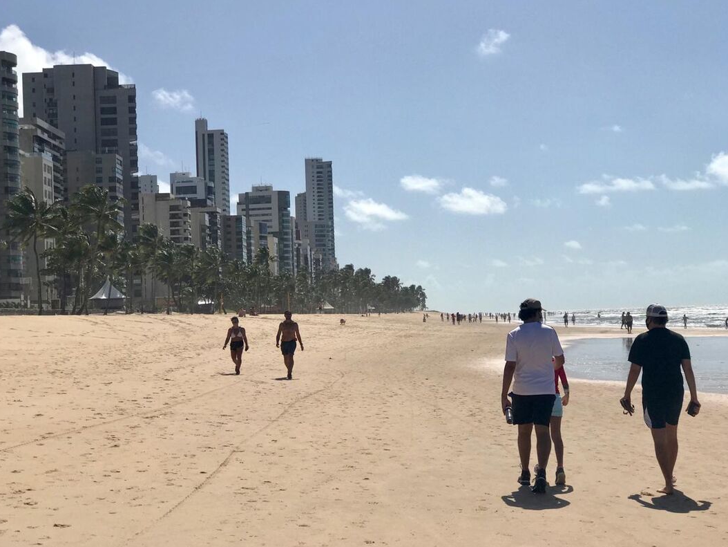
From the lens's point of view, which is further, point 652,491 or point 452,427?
point 452,427

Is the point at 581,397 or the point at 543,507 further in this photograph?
the point at 581,397

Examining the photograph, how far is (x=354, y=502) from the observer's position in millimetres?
7443

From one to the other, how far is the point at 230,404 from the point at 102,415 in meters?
2.86

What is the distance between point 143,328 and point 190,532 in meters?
36.8

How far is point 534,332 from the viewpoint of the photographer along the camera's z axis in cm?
777

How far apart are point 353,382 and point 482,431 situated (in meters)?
8.95

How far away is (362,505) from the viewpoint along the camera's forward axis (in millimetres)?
7334

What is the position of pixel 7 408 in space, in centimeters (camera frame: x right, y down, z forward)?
(-599, 227, 1254)

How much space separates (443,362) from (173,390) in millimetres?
17201

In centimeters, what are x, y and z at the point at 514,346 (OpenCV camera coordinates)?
(157, 77, 782)

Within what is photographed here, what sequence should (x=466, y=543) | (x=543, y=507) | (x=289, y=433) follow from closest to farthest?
(x=466, y=543) → (x=543, y=507) → (x=289, y=433)

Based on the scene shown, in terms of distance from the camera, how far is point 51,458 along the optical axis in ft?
29.6

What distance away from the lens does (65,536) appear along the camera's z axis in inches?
236

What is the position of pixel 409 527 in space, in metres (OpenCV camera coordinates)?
(0.40, 2.22, 6.53)

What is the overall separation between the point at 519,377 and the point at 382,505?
6.35ft

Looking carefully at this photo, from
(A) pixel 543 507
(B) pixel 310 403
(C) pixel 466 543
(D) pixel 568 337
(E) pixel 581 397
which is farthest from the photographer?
(D) pixel 568 337

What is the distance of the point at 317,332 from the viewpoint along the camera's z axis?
190 ft

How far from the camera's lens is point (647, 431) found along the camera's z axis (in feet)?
41.3

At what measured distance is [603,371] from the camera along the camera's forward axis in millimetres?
29140

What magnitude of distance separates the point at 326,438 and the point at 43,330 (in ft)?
78.1

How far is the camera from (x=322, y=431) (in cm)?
1199

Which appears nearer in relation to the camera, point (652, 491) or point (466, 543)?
point (466, 543)
